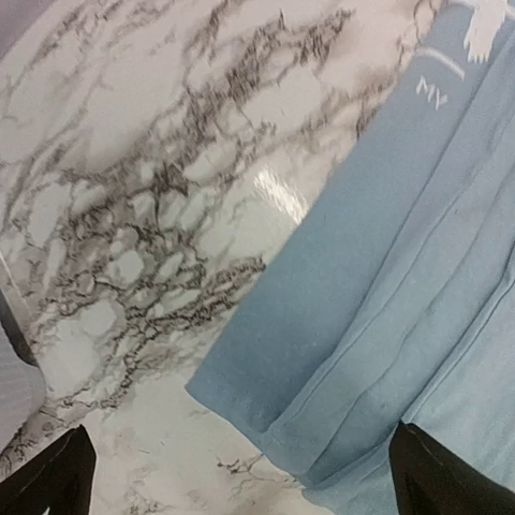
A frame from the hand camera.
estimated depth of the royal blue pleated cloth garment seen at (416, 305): 192 mm
